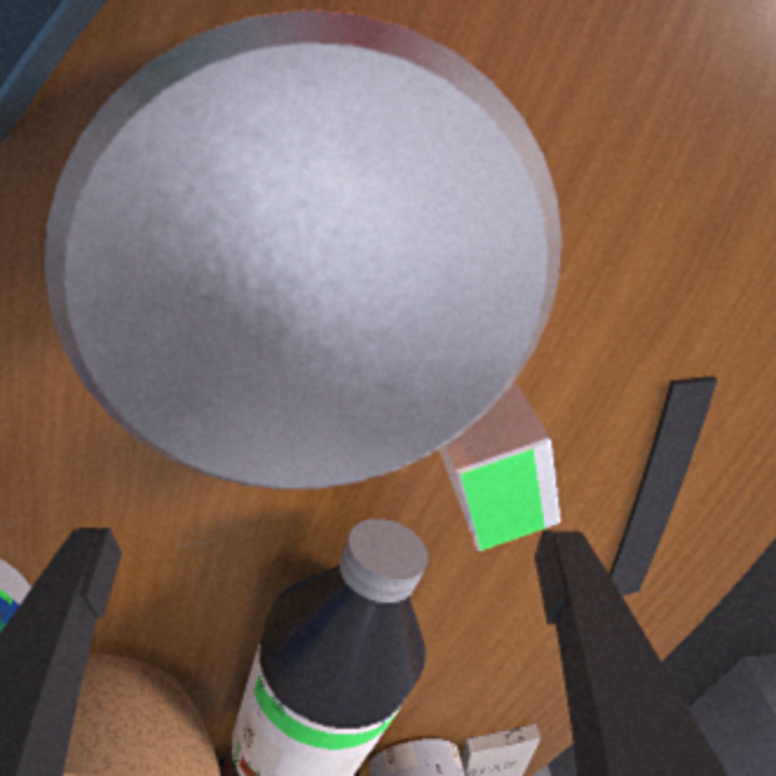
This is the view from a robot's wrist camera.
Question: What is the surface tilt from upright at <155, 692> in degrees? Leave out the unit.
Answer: 21

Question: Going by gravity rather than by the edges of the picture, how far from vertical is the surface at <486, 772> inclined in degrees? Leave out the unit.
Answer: 90

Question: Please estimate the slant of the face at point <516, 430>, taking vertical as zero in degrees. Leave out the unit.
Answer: 0

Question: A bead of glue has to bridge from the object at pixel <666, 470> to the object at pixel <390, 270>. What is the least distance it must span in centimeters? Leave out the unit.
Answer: 14.4

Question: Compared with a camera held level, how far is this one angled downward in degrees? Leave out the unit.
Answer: 55

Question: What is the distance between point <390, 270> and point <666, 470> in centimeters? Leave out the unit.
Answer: 24.0

